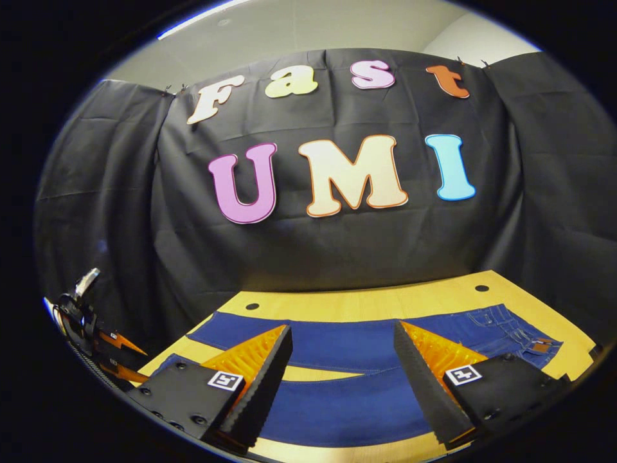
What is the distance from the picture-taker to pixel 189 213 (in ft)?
2.600

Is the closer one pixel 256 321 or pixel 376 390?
pixel 376 390

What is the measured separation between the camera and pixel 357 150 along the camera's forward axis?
25.31 inches

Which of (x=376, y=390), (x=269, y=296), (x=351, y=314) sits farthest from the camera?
(x=269, y=296)

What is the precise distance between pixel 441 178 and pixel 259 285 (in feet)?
2.768

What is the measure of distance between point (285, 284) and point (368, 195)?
49.3cm

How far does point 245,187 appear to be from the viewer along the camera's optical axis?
723 millimetres

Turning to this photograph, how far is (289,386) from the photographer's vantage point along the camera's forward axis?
0.305 m

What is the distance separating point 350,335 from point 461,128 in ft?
3.024

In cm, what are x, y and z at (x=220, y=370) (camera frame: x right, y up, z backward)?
(-5.3, -8.4, -8.0)

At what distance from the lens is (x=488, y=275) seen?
554 mm

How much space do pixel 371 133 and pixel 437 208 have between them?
0.383m

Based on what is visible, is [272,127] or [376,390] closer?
[376,390]

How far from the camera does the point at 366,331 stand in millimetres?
463

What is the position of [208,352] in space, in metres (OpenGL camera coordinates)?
(-0.301, -0.374, -0.431)

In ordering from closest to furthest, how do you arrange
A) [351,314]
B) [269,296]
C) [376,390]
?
[376,390], [351,314], [269,296]

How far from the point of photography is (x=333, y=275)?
0.732 meters

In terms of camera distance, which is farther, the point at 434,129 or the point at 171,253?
the point at 171,253

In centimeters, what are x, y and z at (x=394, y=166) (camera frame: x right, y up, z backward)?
(28.4, 25.4, -62.3)

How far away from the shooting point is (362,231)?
2.225 ft

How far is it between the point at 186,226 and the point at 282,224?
470 mm

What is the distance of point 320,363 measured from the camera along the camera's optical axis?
37.1cm

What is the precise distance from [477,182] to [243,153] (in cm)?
89.7
